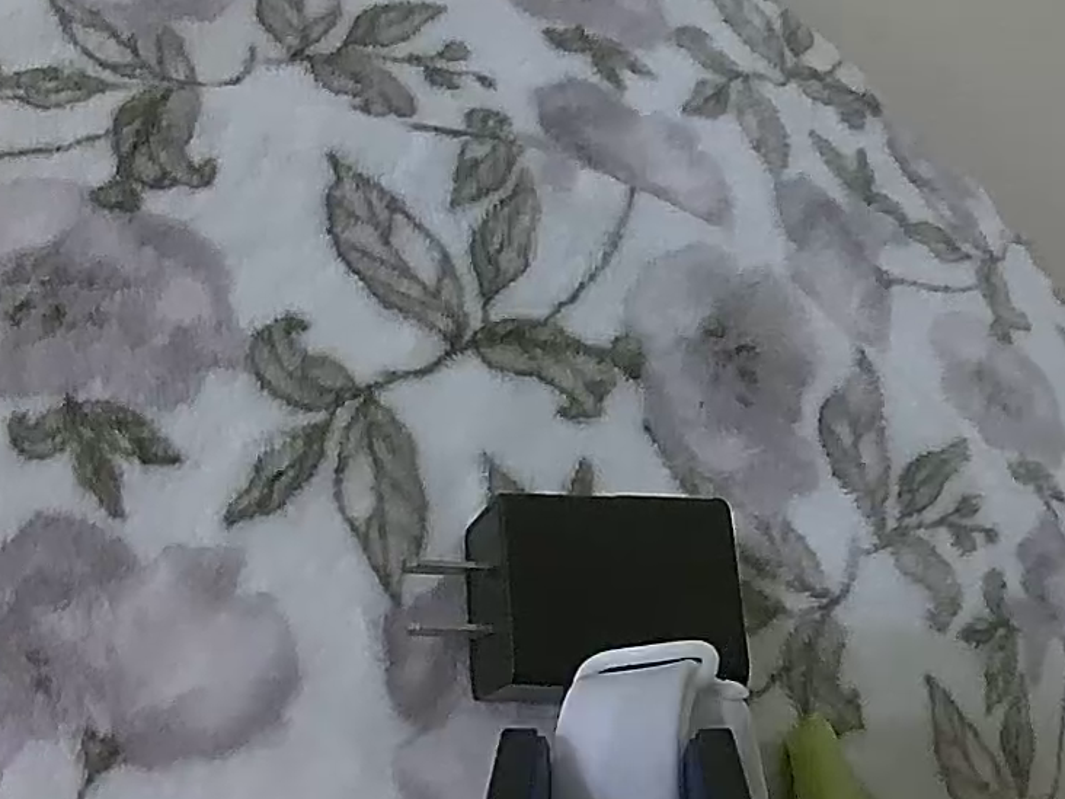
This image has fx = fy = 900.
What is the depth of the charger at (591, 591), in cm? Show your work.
Physical span ≈ 6.8 cm
Endpoints: (411, 610), (740, 577)
Apparent span = sqrt((740 - 411)^2 + (610 - 577)^2) = 331 px
Distance from the camera = focal length * physical span / apparent span = 900 * 6.8 / 331 = 18.5 cm
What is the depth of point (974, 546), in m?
0.272
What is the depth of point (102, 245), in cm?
16.8
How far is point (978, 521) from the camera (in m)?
0.274
